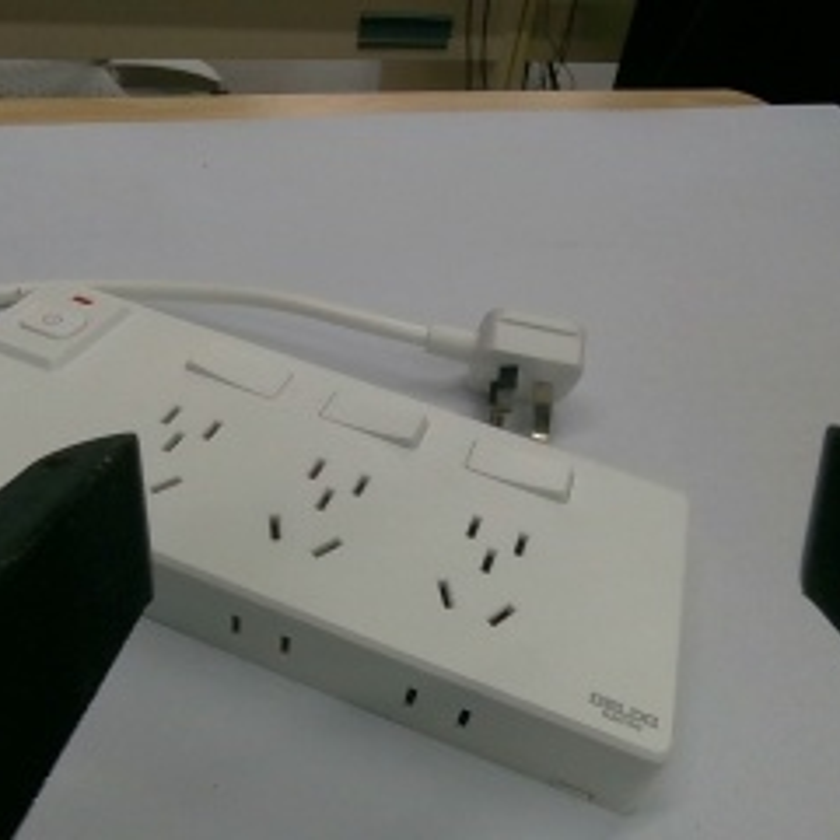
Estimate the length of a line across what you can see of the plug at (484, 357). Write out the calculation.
Physical size: about 5.1 cm
Edge pixels: (432, 340), (572, 386)
Size in the image = sqrt((572 - 432)^2 + (386 - 340)^2) = 147 px
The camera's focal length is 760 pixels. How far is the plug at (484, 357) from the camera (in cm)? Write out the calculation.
Distance from the camera = focal length * physical size / size in the image = 760 * 5.1 / 147 = 26.4 cm
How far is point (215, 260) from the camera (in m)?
0.32
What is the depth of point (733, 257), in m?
0.40
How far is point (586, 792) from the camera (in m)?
0.17
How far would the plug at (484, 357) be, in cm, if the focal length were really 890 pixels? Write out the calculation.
Distance from the camera = focal length * physical size / size in the image = 890 * 5.1 / 147 = 30.9 cm
